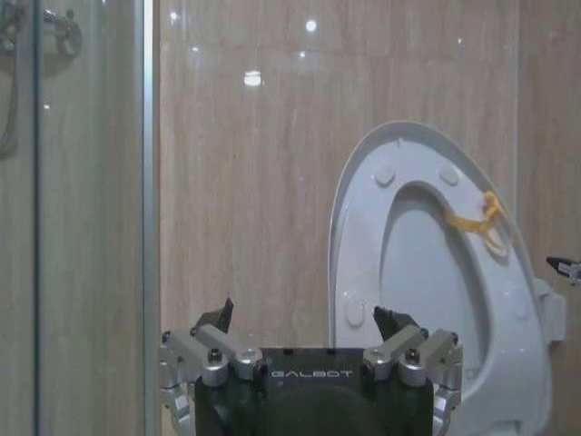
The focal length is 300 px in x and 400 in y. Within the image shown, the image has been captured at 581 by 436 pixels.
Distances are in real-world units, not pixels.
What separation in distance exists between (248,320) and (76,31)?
0.677 metres

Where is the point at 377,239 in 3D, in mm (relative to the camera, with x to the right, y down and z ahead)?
(148, 23, 524)

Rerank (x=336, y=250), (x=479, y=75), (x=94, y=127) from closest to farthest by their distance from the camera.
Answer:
(x=336, y=250) → (x=94, y=127) → (x=479, y=75)

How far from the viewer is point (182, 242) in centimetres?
78.6

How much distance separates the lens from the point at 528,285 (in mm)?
513

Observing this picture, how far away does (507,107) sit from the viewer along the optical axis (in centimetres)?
87.3

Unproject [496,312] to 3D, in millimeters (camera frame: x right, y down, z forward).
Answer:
(345, 115, 500)

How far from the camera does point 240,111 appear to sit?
2.612 feet

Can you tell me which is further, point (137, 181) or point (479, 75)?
point (479, 75)

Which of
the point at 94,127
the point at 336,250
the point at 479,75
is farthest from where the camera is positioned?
the point at 479,75

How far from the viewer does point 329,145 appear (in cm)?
82.1

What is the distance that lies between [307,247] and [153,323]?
432 millimetres

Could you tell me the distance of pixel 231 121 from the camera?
0.795 m

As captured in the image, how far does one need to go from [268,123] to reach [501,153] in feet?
2.280

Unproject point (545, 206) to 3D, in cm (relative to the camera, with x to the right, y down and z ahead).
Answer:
(67.7, -3.1, 78.9)

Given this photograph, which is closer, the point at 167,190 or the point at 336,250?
the point at 336,250

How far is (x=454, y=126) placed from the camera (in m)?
0.859

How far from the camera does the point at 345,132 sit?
32.46 inches

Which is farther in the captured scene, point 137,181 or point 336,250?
point 137,181

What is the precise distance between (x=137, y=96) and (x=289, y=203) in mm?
438

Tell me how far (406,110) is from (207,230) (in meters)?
0.611

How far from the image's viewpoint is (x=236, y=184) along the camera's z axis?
2.620ft

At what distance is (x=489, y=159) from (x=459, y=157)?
0.384 meters
